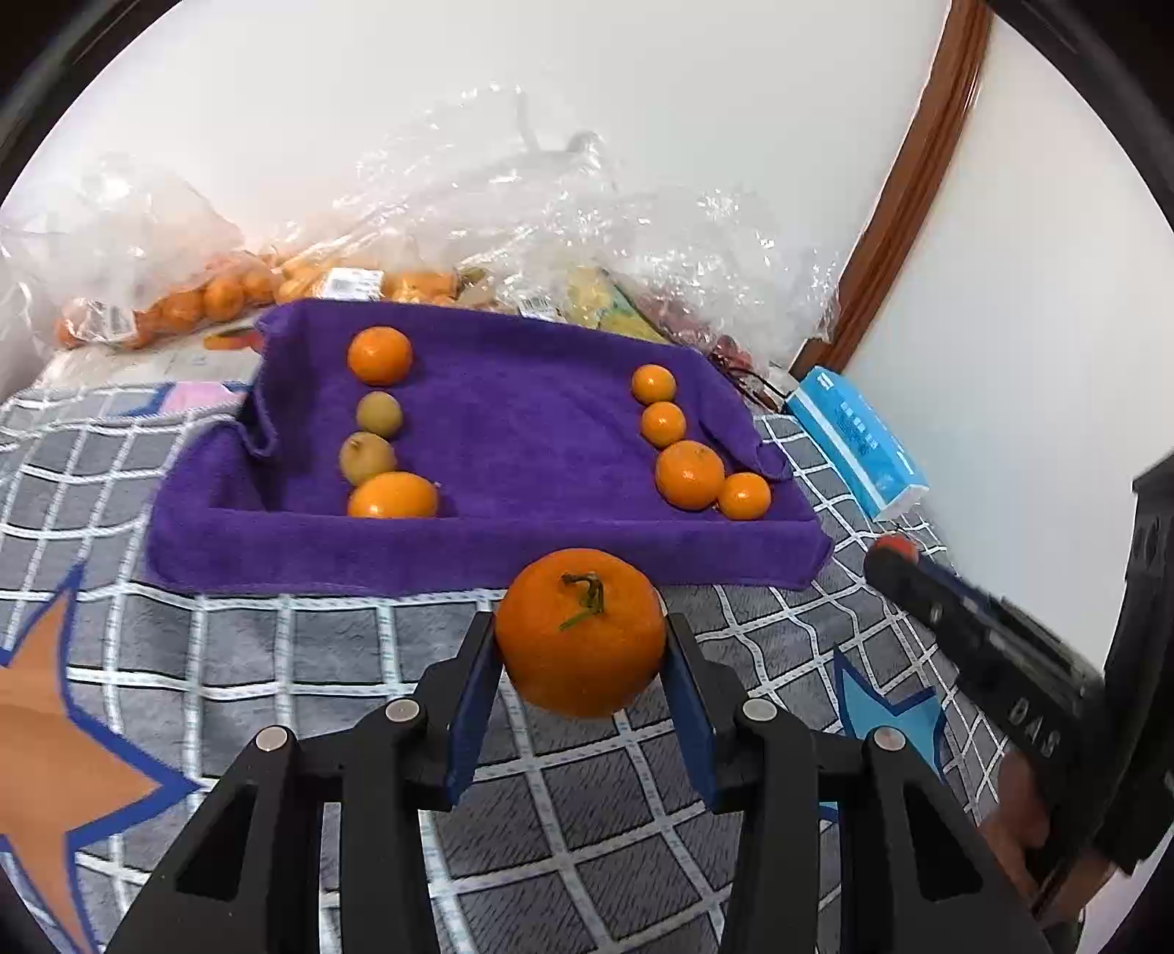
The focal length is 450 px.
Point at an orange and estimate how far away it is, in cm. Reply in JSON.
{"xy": [580, 624], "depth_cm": 9.7}
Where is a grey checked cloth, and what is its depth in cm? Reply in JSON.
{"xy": [580, 839], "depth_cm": 12.8}
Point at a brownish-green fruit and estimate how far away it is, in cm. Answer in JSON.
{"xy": [365, 455], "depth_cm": 18.7}
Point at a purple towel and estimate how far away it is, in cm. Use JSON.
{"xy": [519, 412], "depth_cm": 28.5}
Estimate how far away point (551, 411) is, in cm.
29.9
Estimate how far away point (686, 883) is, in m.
0.120
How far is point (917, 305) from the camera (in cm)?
47.0
